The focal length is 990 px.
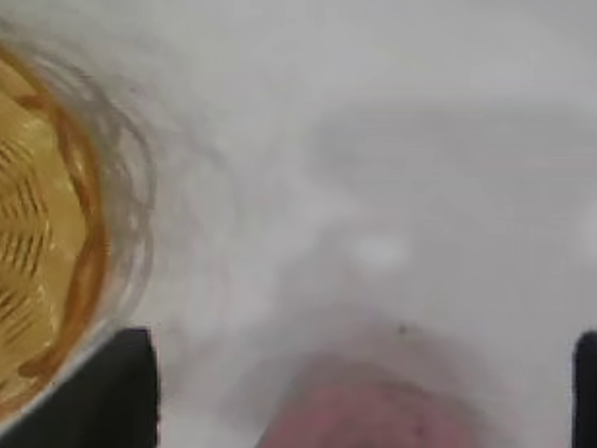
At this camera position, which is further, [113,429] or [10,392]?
[10,392]

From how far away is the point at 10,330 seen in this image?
0.962ft

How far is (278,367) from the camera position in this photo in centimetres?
30.6

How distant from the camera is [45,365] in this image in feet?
0.960

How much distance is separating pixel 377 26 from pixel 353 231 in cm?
6.4

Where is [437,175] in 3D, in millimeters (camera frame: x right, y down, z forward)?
(42, -15, 299)

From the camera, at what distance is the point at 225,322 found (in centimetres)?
30.8

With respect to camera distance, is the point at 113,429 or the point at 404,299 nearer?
the point at 113,429

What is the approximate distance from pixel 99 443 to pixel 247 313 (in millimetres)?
205

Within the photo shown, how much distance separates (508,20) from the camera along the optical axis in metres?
0.297

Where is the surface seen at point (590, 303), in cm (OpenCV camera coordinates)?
(8.6, 2.4, 29.2)

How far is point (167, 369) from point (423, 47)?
0.125 metres

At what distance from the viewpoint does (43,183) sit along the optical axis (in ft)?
0.935

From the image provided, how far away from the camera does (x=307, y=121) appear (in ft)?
1.001

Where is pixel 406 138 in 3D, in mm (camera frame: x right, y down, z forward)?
(33, -26, 301)

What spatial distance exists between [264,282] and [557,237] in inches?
3.52

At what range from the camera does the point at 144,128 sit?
31.2 centimetres

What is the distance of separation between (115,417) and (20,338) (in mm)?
198

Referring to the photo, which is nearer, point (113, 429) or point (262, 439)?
point (113, 429)

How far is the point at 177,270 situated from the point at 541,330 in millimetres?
112

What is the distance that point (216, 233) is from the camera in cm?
30.9
